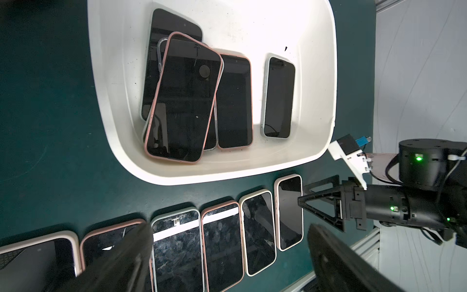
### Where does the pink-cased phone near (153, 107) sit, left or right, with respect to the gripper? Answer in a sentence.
Relative to the end effector, the pink-cased phone near (153, 107) falls on the left.

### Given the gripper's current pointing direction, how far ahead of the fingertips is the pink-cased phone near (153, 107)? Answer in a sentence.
In the pointing direction, the distance still to close between the jaws and the pink-cased phone near (153, 107) is 129 millimeters.

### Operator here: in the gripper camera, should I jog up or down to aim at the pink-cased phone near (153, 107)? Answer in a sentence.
As shown by the wrist cam, the gripper reaches the pink-cased phone near (153, 107) in aim by moving up.

